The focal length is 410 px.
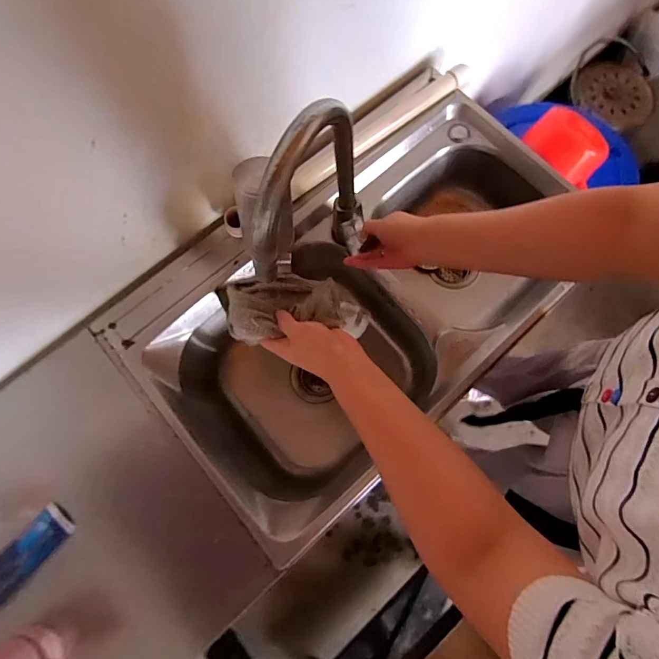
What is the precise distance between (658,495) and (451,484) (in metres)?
0.164

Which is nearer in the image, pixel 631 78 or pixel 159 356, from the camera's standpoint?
pixel 159 356

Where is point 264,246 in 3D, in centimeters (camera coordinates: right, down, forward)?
(-6.2, -8.2, 40.3)

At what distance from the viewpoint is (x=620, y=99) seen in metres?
1.343

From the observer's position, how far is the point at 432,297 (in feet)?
2.642

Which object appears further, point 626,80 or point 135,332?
point 626,80

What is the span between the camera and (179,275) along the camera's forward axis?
2.319 feet

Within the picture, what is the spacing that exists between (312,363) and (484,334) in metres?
0.331

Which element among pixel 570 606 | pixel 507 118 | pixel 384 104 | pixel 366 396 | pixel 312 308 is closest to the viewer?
pixel 570 606

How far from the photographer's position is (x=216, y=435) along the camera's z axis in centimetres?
69.4

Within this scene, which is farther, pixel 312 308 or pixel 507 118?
pixel 507 118

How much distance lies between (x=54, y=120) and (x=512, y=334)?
718 millimetres

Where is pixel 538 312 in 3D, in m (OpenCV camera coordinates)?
(0.329, -0.027, 0.624)

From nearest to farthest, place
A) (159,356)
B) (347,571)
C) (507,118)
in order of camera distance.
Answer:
(159,356), (507,118), (347,571)

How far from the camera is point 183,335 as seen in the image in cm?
66.3

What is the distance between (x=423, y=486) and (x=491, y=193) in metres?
0.662

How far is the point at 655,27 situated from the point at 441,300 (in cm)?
147.8

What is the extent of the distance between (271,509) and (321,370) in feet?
0.945

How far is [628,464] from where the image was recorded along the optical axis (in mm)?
254

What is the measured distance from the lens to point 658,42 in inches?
52.87

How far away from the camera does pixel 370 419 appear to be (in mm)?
406

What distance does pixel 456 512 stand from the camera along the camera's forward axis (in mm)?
349

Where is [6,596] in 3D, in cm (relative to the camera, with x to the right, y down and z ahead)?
(-42.7, 35.3, 60.6)
